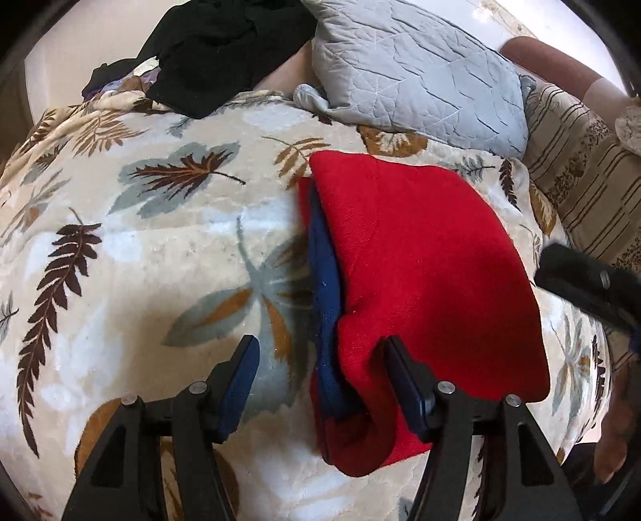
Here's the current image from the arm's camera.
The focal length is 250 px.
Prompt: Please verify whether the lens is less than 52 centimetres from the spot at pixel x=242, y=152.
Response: Yes

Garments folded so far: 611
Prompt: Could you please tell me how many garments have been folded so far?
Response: 611 garments

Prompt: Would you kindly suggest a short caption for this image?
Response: Gripper near folded red fabric

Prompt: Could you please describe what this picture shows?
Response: Black gripper jaws reach towards a folded red and blue piece of fabric on a leaf-patterned cover, with a grey quilted pillow, a black cloth and a striped cushion behind it.

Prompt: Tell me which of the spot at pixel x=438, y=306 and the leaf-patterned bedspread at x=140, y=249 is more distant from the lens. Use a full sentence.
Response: Comparing the spot at pixel x=438, y=306 with the leaf-patterned bedspread at x=140, y=249, the object at greater depth is the leaf-patterned bedspread at x=140, y=249.

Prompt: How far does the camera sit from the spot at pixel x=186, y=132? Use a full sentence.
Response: The image puts the spot at pixel x=186, y=132 at a depth of 26.3 centimetres.

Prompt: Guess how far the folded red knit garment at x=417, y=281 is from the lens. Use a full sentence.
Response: In camera coordinates, the folded red knit garment at x=417, y=281 has a depth of 14.1 centimetres.

